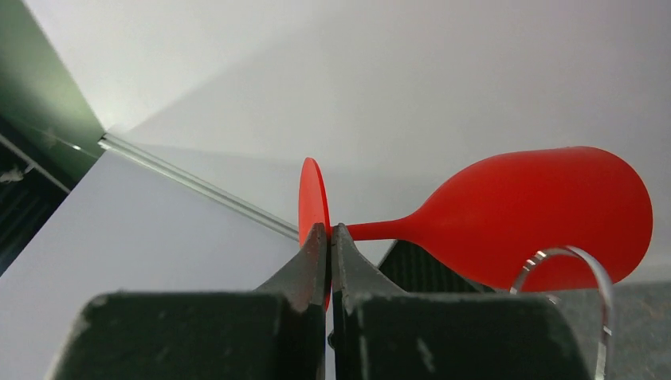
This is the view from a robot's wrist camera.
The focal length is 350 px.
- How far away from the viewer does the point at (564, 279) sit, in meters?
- 0.151 meters
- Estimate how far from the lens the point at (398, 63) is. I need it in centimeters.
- 34.2 centimeters
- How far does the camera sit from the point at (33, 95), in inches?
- 50.8 inches
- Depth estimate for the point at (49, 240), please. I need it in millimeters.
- 767 millimeters
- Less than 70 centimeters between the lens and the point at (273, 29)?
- yes
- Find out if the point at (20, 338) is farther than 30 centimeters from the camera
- yes
